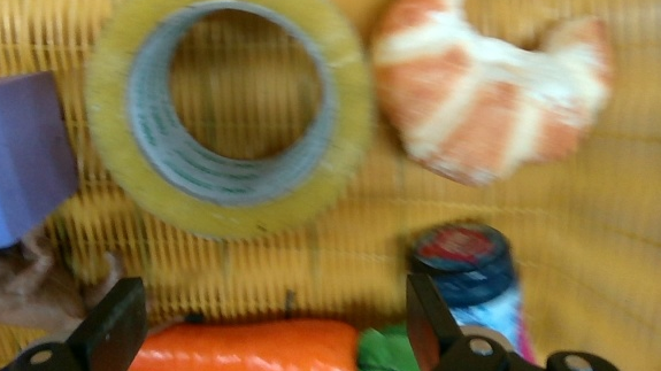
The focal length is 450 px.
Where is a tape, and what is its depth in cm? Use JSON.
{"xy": [202, 192], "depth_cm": 18.8}
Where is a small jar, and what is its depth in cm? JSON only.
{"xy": [466, 256], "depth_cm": 20.6}
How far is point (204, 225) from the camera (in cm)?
18.4
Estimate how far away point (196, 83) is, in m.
0.215
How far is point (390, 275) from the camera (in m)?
0.234
